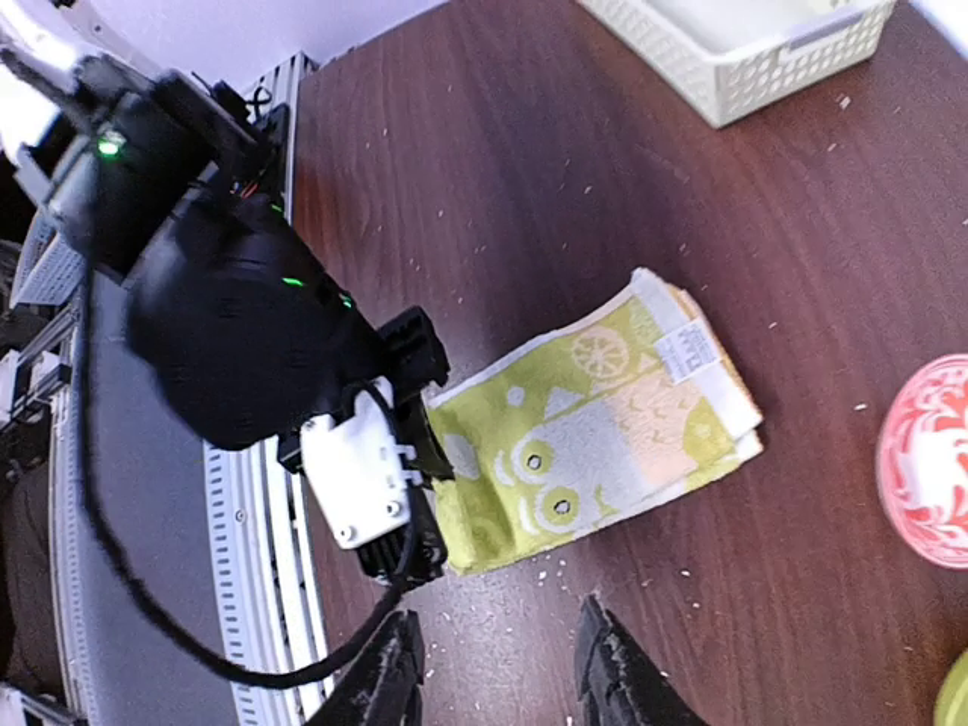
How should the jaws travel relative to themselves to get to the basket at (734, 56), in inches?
You'd move 6.2 inches to the right, 6.4 inches up and 10.6 inches forward.
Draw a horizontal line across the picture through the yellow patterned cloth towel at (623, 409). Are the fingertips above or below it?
In the picture, the fingertips are below the yellow patterned cloth towel at (623, 409).
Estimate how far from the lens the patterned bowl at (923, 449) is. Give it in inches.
I'd estimate 9.0 inches.
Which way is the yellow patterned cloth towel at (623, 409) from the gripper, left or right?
I'm going with right.
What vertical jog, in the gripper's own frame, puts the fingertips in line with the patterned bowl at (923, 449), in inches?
The up/down move of the end effector in its own frame that lines it up with the patterned bowl at (923, 449) is 2.1 inches down.
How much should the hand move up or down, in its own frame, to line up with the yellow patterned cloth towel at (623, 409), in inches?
The TCP, moving up or down in the tool frame to center on the yellow patterned cloth towel at (623, 409), needs to go 2.5 inches down.
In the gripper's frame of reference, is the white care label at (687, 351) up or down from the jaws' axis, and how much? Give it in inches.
The up/down move of the end effector in its own frame that lines it up with the white care label at (687, 351) is 1.1 inches down.
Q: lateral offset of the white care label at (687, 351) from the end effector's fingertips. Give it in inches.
Maybe 4.6 inches to the right.
